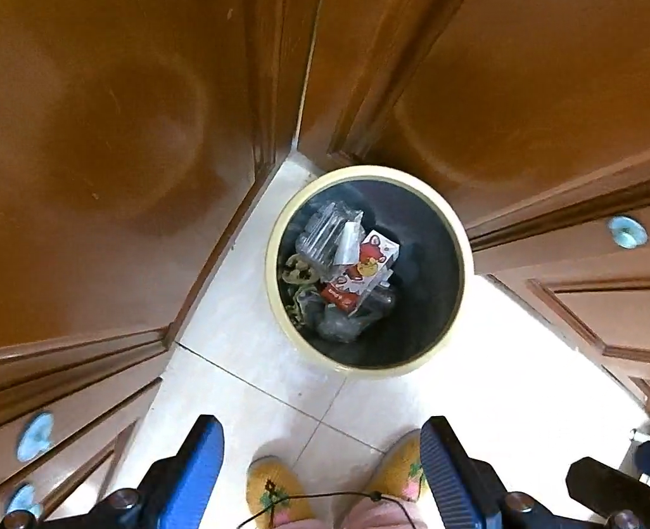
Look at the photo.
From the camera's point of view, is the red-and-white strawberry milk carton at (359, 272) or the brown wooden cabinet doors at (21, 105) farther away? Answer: The red-and-white strawberry milk carton.
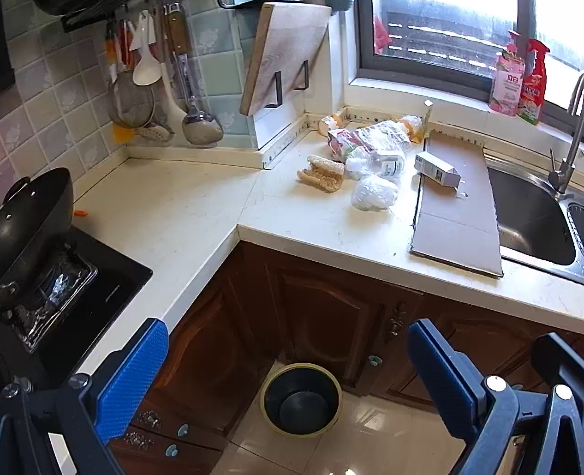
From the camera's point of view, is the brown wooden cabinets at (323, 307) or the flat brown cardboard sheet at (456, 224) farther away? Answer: The brown wooden cabinets.
